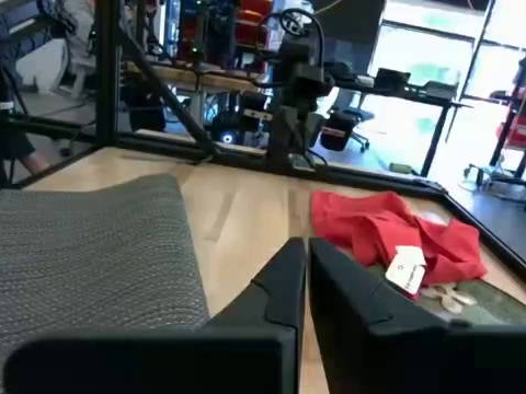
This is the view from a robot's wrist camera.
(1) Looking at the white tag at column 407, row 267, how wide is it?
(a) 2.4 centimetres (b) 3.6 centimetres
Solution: (b) 3.6 centimetres
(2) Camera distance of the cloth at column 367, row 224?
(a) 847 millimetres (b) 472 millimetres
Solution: (b) 472 millimetres
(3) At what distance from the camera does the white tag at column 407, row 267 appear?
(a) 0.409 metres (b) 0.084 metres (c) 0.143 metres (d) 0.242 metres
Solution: (a) 0.409 metres
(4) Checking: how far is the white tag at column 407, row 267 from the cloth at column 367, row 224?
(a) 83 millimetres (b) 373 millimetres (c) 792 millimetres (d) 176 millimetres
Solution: (a) 83 millimetres
